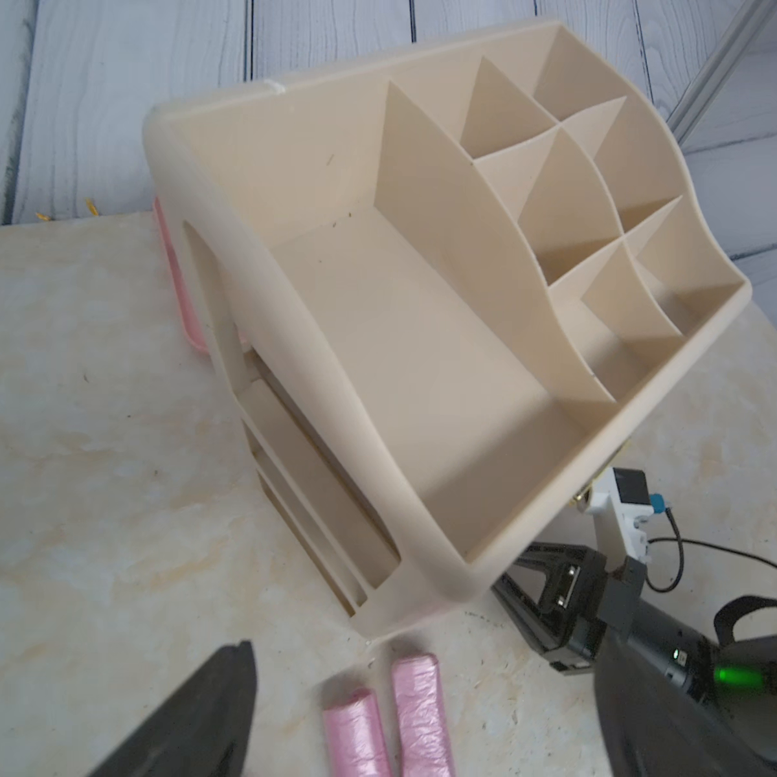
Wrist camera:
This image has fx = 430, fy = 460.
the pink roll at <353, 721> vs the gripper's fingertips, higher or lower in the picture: Lower.
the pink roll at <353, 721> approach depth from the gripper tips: 10.7 cm.
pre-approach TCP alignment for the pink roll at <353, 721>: 3.9 cm to the left, 21.1 cm down.
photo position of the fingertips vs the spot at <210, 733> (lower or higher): Higher.
